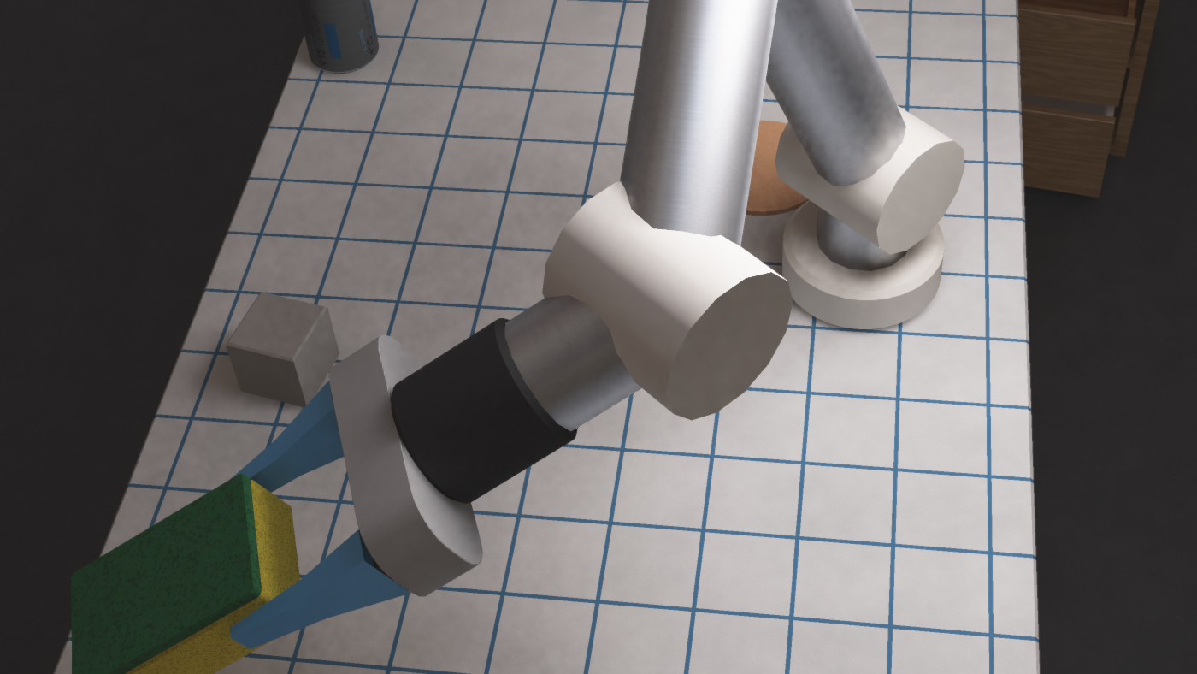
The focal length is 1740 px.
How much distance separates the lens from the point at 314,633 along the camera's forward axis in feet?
3.212

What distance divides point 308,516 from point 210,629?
213 mm

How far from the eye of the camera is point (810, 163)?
1.048 meters

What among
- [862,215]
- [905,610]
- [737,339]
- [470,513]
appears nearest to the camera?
[737,339]

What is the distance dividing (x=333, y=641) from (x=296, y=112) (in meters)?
0.461

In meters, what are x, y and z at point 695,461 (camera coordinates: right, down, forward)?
(0.058, 0.075, 1.044)

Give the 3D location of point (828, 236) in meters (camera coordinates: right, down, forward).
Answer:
(0.144, -0.063, 1.088)

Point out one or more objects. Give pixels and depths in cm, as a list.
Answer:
- block [283, 349]: 106.1 cm

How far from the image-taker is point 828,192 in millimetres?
1045

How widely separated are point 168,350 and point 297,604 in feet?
4.543

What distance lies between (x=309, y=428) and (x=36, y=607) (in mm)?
1160

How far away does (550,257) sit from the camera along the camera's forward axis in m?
0.791

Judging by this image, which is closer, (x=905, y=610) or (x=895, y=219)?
(x=905, y=610)

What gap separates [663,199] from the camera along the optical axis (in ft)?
2.544

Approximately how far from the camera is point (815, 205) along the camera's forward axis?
44.62 inches

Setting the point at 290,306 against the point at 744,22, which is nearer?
the point at 744,22

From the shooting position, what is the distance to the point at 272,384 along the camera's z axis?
3.550 ft

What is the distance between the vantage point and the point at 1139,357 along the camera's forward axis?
203.1 cm
